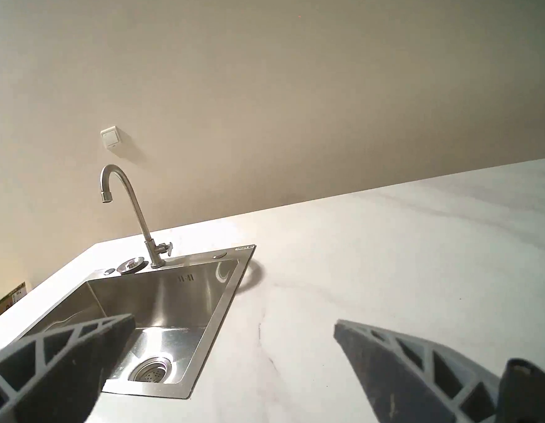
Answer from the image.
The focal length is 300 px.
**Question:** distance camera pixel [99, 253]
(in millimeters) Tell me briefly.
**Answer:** The camera is separated from pixel [99, 253] by 1014 millimeters.

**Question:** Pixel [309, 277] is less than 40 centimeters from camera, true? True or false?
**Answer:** False.

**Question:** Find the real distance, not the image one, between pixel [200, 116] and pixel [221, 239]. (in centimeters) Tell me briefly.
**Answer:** The distance from pixel [200, 116] to pixel [221, 239] is 56.4 centimeters.

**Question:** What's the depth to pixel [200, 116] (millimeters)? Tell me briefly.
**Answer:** In camera coordinates, pixel [200, 116] has a depth of 1166 millimeters.

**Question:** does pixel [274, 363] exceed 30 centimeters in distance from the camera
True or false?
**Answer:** True.

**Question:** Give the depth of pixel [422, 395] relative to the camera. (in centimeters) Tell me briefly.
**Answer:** Pixel [422, 395] sits 6.5 centimeters from the camera.

